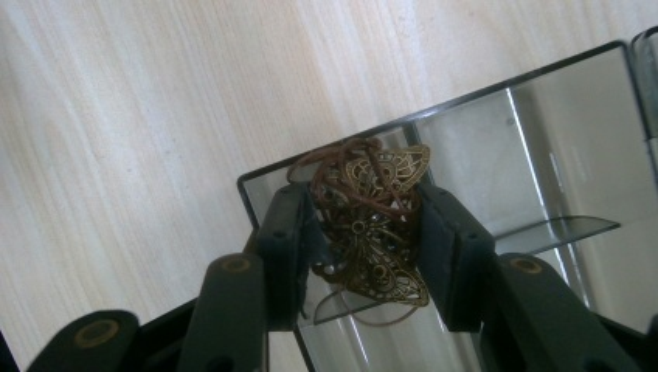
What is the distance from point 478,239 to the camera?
0.071 m

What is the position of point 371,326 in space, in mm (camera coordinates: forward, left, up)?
(159, -20, -67)

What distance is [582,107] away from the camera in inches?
5.69

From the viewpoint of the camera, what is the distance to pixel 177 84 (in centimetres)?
14.9

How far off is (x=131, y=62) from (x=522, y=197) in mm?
184

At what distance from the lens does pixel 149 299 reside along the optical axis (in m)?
0.161

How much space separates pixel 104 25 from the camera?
0.481 feet

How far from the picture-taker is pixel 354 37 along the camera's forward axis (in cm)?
14.4

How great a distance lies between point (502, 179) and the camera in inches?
5.87

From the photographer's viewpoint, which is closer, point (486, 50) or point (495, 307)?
point (495, 307)

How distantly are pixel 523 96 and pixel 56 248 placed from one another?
225mm

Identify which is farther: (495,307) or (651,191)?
(651,191)

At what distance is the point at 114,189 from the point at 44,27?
0.077m

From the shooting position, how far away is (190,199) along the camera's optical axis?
155mm

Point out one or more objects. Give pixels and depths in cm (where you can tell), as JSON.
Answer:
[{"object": "thin reddish-brown cord", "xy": [342, 155]}, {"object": "brass filigree butterfly pendant", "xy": [376, 228], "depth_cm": 10.2}]

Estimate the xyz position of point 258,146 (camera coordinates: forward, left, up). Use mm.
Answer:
(151, 31, 18)

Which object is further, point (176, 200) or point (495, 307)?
point (176, 200)

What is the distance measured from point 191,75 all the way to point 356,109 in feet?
0.243
